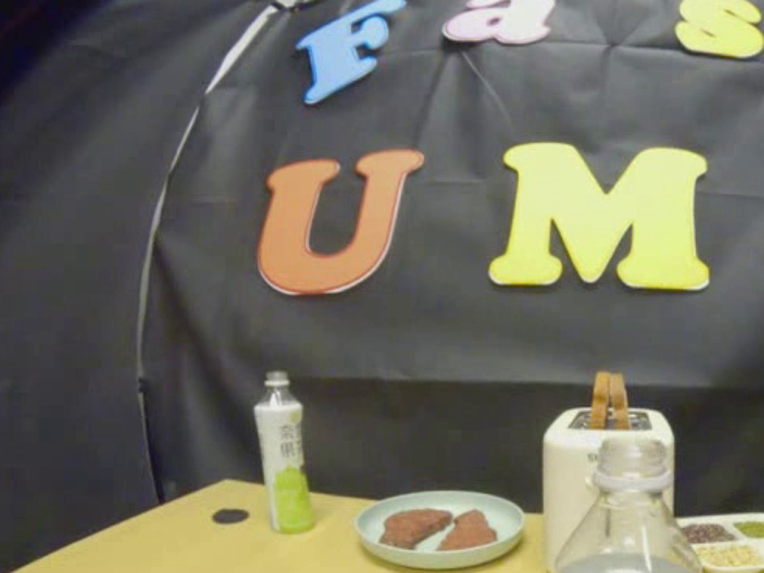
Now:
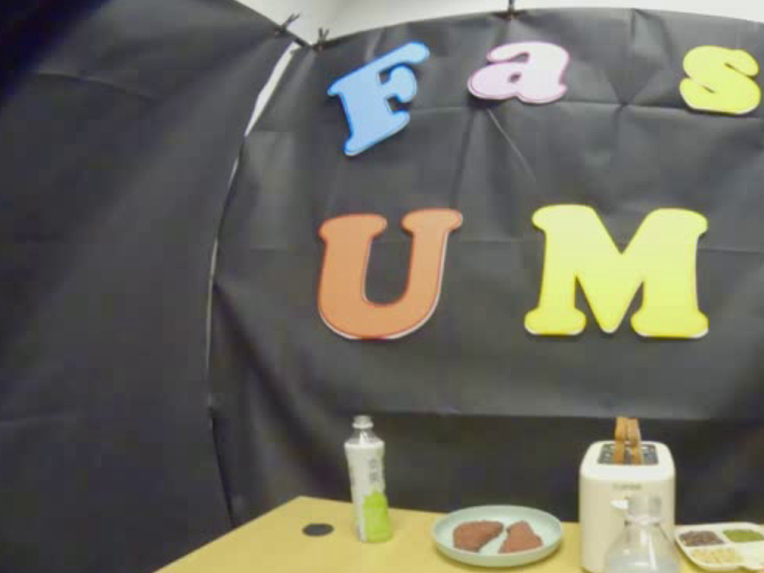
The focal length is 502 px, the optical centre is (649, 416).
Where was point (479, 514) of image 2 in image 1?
[421, 501]
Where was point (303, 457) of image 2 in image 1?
[235, 434]
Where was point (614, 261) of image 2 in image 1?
[597, 202]
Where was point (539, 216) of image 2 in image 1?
[512, 155]
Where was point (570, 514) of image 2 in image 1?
[535, 499]
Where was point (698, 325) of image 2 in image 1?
[697, 275]
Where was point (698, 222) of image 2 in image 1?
[696, 163]
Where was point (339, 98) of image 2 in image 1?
[307, 50]
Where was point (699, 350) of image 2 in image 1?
[699, 305]
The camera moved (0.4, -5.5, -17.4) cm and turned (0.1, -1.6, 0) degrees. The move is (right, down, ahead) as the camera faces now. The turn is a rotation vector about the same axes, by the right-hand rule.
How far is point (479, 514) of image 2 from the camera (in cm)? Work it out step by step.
In image 1: (421, 501)
Lens distortion: too large to triangulate
Depth by eye ≈ 78.3 cm
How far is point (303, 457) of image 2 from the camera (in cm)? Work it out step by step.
In image 1: (235, 434)
Lens distortion: too large to triangulate
Depth by eye ≈ 84.7 cm
